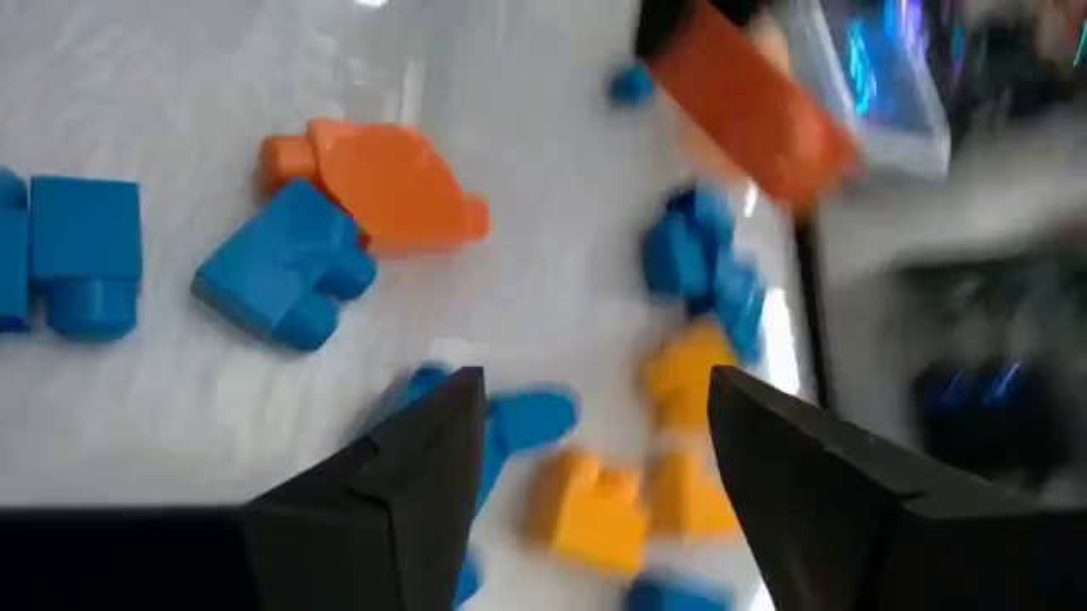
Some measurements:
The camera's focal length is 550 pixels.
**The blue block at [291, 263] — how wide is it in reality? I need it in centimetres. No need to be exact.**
about 7 centimetres

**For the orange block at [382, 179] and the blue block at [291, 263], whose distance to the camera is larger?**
the orange block

